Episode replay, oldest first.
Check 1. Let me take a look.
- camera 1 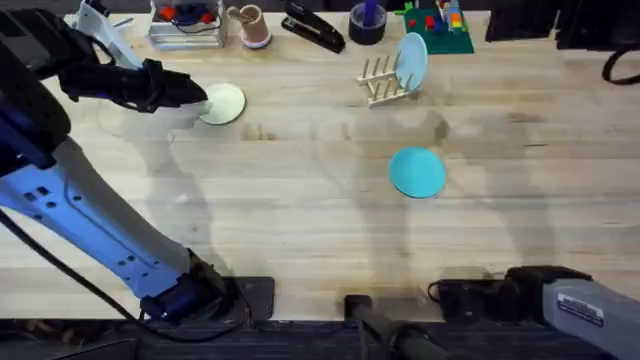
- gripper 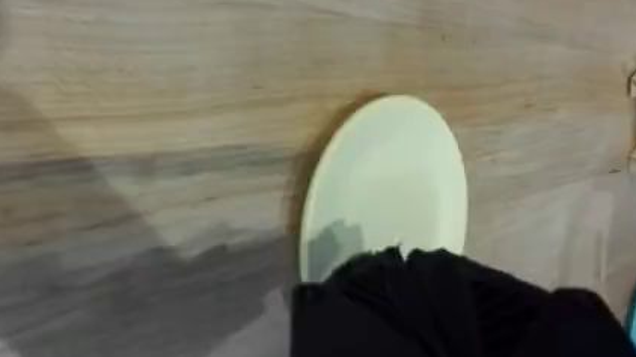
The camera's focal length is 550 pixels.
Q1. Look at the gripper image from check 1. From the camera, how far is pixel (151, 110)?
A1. 15.8 centimeters

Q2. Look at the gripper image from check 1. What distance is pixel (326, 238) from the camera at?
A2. 21.3 centimeters

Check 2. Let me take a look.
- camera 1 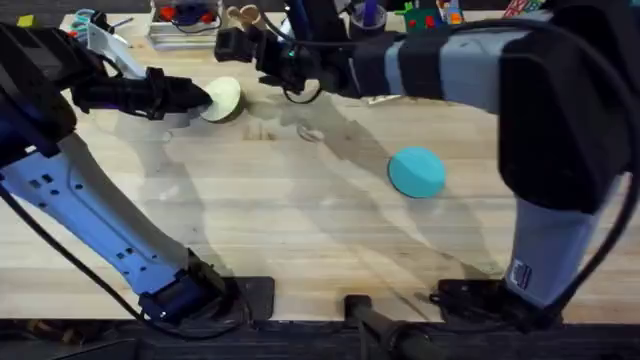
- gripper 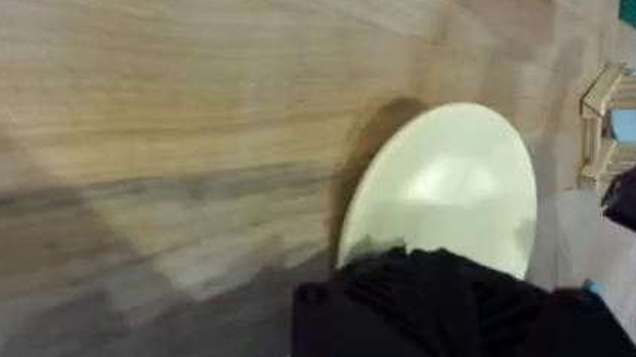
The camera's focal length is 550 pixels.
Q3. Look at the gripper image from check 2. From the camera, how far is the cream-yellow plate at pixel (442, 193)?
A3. 22.7 centimeters

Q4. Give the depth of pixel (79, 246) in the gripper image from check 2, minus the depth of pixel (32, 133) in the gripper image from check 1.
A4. -2.4 centimeters

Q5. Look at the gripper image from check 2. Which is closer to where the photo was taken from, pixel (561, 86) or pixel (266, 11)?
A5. Pixel (266, 11)

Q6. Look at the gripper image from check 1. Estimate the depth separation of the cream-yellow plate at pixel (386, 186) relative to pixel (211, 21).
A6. 6.8 centimeters

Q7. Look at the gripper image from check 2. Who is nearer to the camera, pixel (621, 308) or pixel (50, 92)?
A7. Pixel (50, 92)

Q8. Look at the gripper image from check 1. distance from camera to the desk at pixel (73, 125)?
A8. 14.1 centimeters

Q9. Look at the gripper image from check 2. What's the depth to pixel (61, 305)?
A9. 10.7 centimeters

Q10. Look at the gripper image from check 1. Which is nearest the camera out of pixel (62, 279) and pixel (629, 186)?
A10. Pixel (62, 279)

